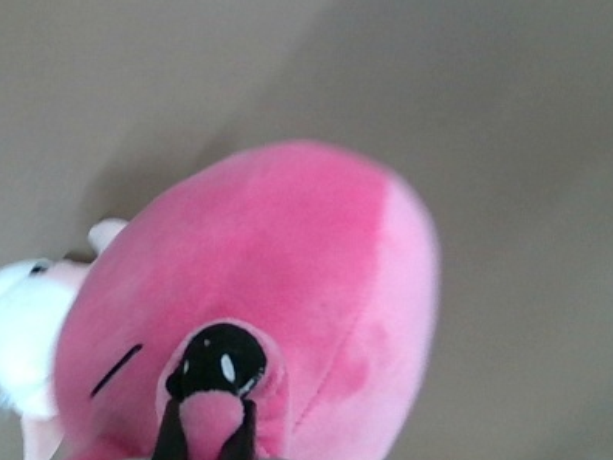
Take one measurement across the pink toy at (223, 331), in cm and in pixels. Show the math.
Actual span ≈ 11.8 cm
Endpoints: (82, 275), (410, 406)
Span in pixels = √((410 - 82)² + (406 - 275)²) = 353 px
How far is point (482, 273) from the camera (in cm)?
54.9
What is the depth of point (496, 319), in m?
0.564
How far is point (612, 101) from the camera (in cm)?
50.6
